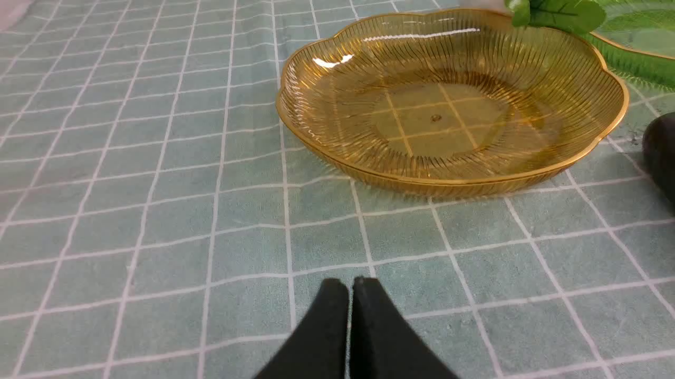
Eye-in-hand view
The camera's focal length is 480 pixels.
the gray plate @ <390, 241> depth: Gray plate not visible.
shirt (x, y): No shirt in view.
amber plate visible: Yes.
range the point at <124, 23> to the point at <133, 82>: 164 mm.
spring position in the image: Not in view.
